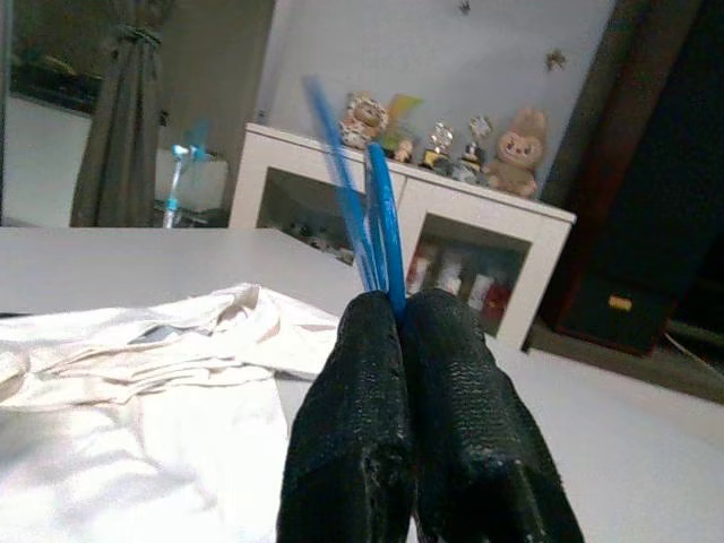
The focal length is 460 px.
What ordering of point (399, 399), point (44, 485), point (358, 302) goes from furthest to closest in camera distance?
point (44, 485) → point (358, 302) → point (399, 399)

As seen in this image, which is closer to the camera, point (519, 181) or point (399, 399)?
point (399, 399)

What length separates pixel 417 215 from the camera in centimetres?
99.0

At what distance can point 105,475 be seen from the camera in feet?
0.856

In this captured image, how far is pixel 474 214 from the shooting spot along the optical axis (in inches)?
38.44

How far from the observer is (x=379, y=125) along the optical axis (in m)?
1.255

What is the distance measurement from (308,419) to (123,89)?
1.421m

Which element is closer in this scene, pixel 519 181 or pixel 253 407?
pixel 253 407

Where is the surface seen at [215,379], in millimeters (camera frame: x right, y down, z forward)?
(-122, 94, 380)

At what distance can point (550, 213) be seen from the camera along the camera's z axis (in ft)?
3.158

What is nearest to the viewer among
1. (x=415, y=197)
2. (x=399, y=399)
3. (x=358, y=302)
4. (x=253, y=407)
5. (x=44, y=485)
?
(x=399, y=399)

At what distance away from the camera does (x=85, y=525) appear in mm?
231

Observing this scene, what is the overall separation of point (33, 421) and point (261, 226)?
803 mm

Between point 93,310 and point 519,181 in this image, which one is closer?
point 93,310

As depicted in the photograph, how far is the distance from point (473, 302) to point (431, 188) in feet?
0.987

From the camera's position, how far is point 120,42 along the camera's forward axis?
1211 mm

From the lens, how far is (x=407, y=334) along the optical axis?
86 mm

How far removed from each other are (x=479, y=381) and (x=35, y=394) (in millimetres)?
352

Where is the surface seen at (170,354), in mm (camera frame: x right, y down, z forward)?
(-163, 75, 387)

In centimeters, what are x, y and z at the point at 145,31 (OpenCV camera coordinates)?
(-57.7, -62.2, 121.3)

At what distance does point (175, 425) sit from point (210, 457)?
0.039 meters

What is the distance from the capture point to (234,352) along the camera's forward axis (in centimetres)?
40.9

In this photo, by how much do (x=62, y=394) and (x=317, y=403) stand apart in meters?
0.332
